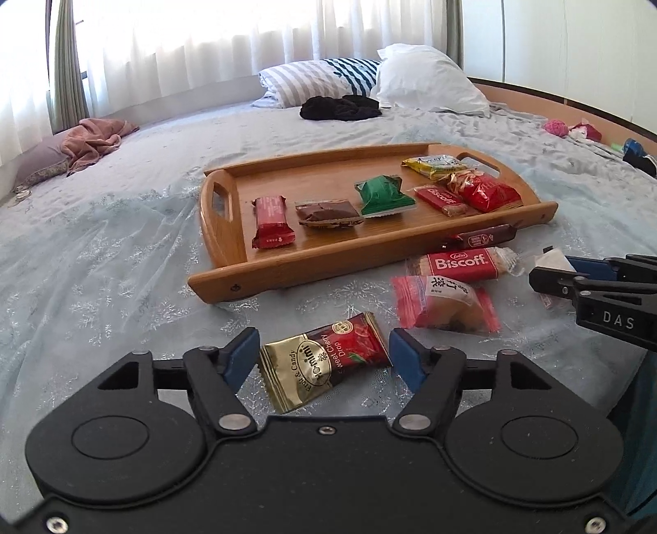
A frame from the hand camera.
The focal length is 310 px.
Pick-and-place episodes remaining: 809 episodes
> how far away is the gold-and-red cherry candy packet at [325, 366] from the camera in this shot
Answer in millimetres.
146mm.
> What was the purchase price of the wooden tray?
The price of the tray cannot be determined from the photo.
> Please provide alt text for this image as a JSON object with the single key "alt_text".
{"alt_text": "A wooden tray of wrapped snacks on a bed, with more packets lying beside it and a black gripper in the foreground."}
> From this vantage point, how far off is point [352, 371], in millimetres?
156mm.
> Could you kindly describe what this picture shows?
The picture shows a bed with a pale patterned covering, on which a handled wooden tray and several wrapped snacks rest in front of a black gripper, with pillows and curtains behind.
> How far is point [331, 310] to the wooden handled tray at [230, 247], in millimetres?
98mm.
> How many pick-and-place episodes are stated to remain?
809 episodes
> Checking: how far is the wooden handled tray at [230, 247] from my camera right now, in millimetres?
236mm.
